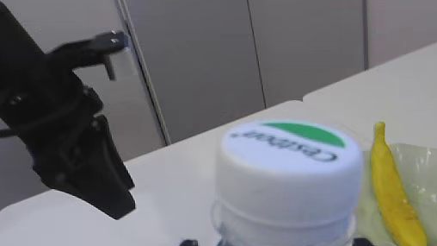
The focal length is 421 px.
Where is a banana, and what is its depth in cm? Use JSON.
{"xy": [396, 198], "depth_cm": 56.7}
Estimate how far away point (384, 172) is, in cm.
59.9
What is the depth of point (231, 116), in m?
1.686
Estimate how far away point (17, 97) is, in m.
0.333
